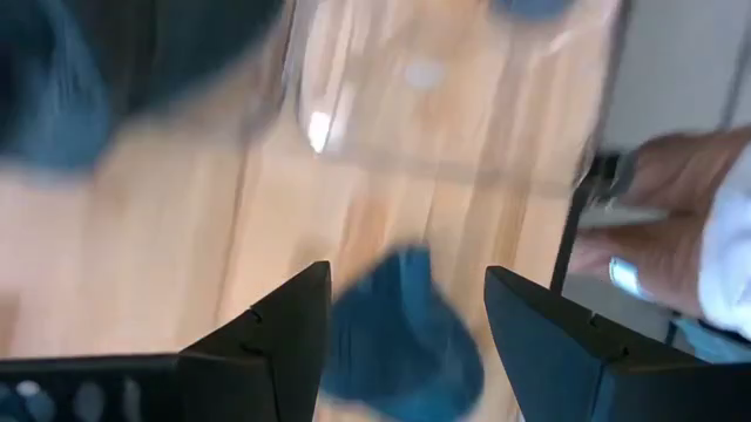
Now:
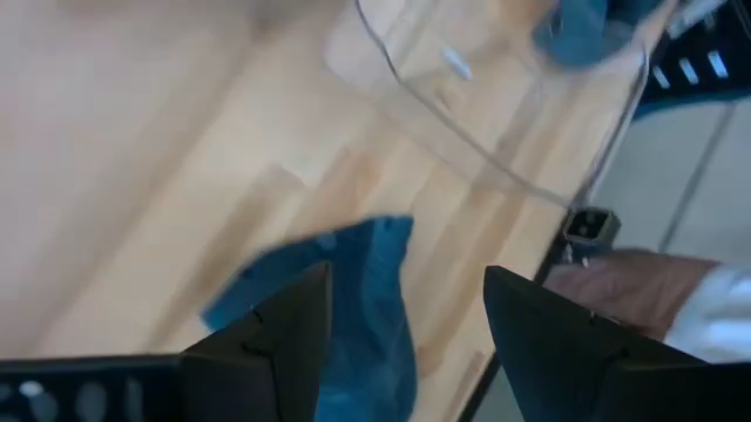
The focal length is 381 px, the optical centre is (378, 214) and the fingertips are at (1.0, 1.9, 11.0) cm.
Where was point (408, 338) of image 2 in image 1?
[461, 329]
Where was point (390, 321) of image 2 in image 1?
[439, 329]
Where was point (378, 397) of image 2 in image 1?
[449, 391]
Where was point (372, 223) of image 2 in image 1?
[396, 256]
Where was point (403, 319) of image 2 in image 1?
[451, 319]
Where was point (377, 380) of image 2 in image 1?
[443, 380]
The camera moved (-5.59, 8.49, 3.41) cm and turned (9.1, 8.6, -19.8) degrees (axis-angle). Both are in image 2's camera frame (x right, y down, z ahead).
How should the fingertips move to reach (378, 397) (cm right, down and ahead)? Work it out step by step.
Match in image 1: (449, 391)
Lens distortion: small
Corrected for the turn = (449, 391) rotated by (-9.1, -8.6, 19.8) degrees = (315, 474)
Parallax in y = 474 - 397 = 77 px
Pixels from centre = 474 - 214 = 260 px
Depth = (focal length * move down - pixels from centre * move ahead) / parallax = (381 * 8.49 - 260 * 3.41) / 77 = (3234.69 - 886.6) / 77 = 2348.09 / 77 = 30.5 cm
Right of the camera = (x - centre x) * depth / focal length = (378 - 378) * 30.5 / 381 = 0.0 cm
Down from the camera = (y - centre y) * depth / focal length = (397 - 214) * 30.5 / 381 = 14.6 cm
From the fingertips = (right, down, depth) - fingertips = (0.0, 14.6, 30.5) - (1.0, 1.9, 11.0) = (-1.0, 12.7, 19.5) cm
Would closing now pinch that exact spot? no
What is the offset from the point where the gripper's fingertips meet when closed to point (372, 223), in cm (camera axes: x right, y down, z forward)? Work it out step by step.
Match in image 1: (396, 256)
Lens distortion: small
Corrected for the turn = (396, 256) rotated by (-9.1, -8.6, 19.8) degrees = (313, 312)
Parallax in y = 312 - 223 = 89 px
Pixels from centre = 312 - 214 = 98 px
Depth = (focal length * move down - pixels from centre * move ahead) / parallax = (381 * 8.49 - 98 * 3.41) / 89 = (3234.69 - 334.18) / 89 = 2900.51 / 89 = 32.6 cm
Right of the camera = (x - centre x) * depth / focal length = (372 - 378) * 32.6 / 381 = -0.5 cm
Down from the camera = (y - centre y) * depth / focal length = (223 - 214) * 32.6 / 381 = 0.8 cm
From the fingertips = (right, down, depth) - fingertips = (-0.5, 0.8, 32.6) - (1.0, 1.9, 11.0) = (-1.5, -1.1, 21.6) cm
Would closing now pinch that exact spot? no
